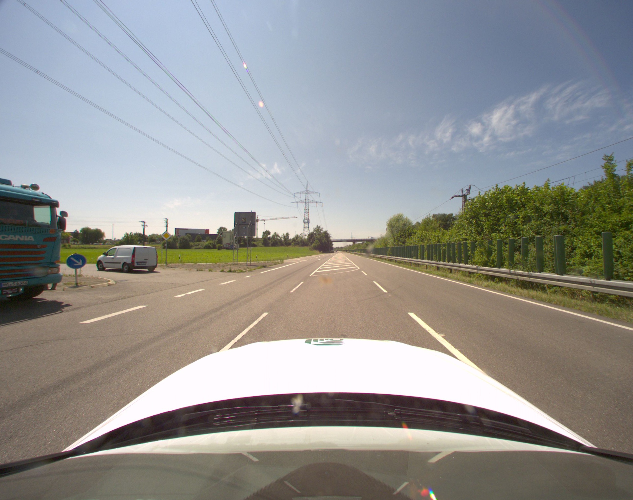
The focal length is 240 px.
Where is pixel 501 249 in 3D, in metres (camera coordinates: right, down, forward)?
(9.37, 0.06, 12.26)

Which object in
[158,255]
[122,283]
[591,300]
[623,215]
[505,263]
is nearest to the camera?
[591,300]

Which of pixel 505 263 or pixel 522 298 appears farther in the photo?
pixel 505 263

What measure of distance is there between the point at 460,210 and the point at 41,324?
74.8 ft

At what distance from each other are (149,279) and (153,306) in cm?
705

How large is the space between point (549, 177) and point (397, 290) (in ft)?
32.3

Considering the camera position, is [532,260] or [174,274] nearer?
[532,260]

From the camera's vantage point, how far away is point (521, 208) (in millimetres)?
12659

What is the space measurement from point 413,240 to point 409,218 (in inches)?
424

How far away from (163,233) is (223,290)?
1416cm

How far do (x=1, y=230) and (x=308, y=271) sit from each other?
1400 centimetres

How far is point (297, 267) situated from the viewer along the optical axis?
2168 centimetres

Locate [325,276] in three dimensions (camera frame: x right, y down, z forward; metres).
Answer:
(0.25, 1.63, 14.36)

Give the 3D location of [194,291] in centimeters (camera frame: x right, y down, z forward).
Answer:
(-489, 164, 913)

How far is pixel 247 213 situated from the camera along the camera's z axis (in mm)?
24590

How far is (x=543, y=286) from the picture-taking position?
825 centimetres

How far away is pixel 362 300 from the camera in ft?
23.6

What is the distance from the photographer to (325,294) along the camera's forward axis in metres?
8.48

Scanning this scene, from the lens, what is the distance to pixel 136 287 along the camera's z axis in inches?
391

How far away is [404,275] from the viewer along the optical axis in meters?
14.1

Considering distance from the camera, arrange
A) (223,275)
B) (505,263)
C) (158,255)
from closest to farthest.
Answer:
(505,263) < (223,275) < (158,255)

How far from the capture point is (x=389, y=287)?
9.62 metres
